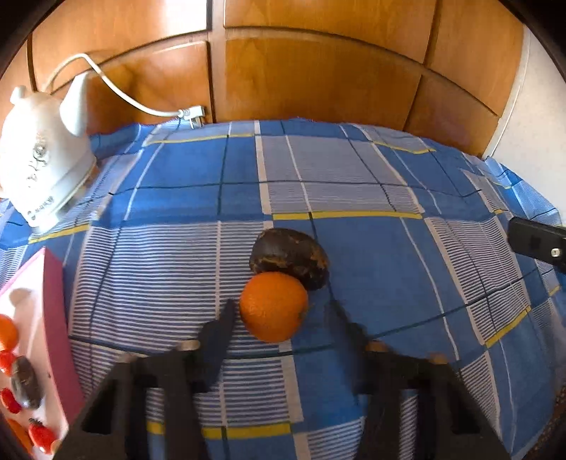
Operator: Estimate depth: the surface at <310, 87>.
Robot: 28.9 centimetres
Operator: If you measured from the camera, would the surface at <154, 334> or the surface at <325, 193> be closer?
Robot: the surface at <154, 334>
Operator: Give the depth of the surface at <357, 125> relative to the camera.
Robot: 32.9 centimetres
